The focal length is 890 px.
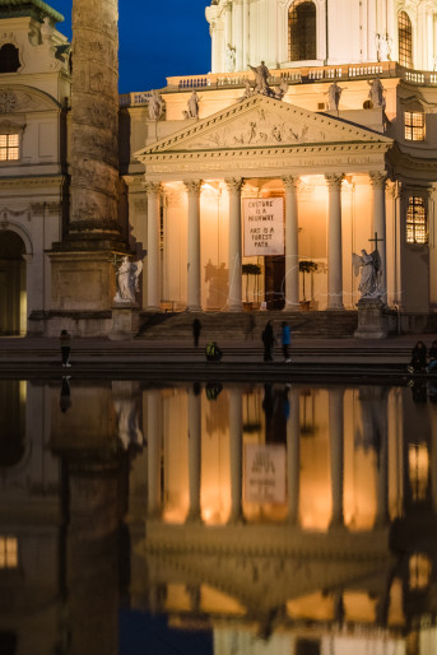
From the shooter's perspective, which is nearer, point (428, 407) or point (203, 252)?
point (428, 407)

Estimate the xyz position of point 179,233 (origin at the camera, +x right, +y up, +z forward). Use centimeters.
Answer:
(-223, 540, 5116)

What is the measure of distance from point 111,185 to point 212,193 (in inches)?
235

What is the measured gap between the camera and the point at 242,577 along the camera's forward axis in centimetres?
724

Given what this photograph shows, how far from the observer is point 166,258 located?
169 feet

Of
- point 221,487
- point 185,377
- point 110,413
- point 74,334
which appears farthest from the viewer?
point 74,334

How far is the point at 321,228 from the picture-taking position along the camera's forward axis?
2022 inches

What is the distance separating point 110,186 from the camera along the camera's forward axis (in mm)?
50204

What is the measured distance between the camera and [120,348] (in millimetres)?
39232

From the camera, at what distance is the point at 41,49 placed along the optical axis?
56.7 metres

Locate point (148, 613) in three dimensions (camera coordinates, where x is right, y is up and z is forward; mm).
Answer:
(-488, -2028, 6450)

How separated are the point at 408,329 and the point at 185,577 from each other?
121 feet

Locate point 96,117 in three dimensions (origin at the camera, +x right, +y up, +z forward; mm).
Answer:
(-6728, 11629, 49539)

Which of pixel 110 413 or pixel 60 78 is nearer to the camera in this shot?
pixel 110 413

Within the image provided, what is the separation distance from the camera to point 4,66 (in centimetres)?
5755

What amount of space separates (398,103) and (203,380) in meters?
28.6

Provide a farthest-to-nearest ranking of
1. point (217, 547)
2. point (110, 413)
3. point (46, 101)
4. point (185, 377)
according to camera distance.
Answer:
point (46, 101) > point (185, 377) > point (110, 413) > point (217, 547)

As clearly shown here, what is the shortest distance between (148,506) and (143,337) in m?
34.2

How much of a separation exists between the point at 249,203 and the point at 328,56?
56.2 ft

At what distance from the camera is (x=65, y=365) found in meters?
32.6

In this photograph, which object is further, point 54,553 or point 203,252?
point 203,252

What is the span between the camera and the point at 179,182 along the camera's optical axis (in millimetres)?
49139

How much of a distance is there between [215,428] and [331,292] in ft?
99.2
